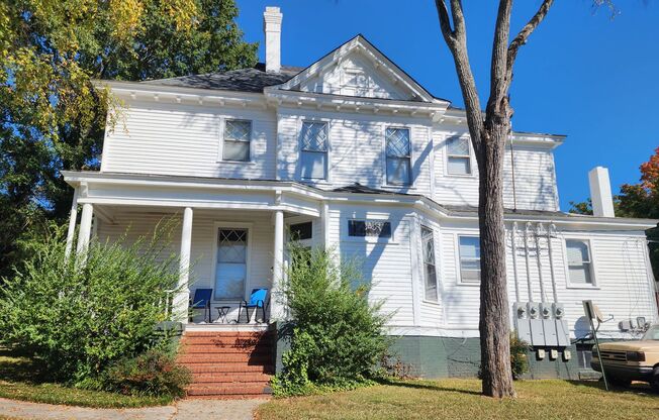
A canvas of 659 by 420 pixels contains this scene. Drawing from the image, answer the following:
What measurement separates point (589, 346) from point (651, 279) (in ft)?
10.8

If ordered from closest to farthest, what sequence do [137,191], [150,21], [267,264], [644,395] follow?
[644,395], [137,191], [267,264], [150,21]

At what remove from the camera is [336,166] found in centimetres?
1395

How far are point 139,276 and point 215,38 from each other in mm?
18674

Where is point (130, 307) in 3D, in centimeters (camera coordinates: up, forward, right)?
(-179, 873, -364)

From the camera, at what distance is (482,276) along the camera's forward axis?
9.16 metres

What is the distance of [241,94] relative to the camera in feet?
46.1

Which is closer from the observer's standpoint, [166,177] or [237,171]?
[166,177]

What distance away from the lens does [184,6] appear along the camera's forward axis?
10.0 metres

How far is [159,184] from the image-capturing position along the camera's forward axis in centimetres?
1116

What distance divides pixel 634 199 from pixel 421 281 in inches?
929

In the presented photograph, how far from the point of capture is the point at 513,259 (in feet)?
46.8

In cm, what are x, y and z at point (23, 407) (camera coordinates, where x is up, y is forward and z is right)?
(-279, 672, -431)

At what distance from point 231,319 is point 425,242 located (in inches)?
224

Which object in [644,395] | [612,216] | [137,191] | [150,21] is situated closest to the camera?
[644,395]

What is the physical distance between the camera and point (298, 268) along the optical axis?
10781mm

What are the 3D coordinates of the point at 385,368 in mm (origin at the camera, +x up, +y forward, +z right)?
(-3611, 10875, 1280)

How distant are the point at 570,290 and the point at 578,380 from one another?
111 inches

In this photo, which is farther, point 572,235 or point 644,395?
point 572,235

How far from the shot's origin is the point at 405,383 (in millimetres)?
10023

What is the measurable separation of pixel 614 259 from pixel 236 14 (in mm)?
21460

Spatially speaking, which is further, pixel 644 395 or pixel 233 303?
pixel 233 303

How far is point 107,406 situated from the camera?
7.14 meters
